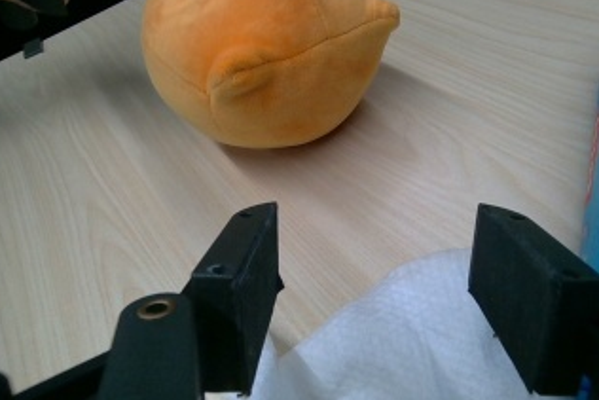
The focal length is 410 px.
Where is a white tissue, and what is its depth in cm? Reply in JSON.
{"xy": [404, 366], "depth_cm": 14.5}
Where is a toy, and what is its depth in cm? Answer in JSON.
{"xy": [264, 44], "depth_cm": 18.4}
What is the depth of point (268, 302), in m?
0.095
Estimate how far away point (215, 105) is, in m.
0.196
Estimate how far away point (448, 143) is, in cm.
23.2
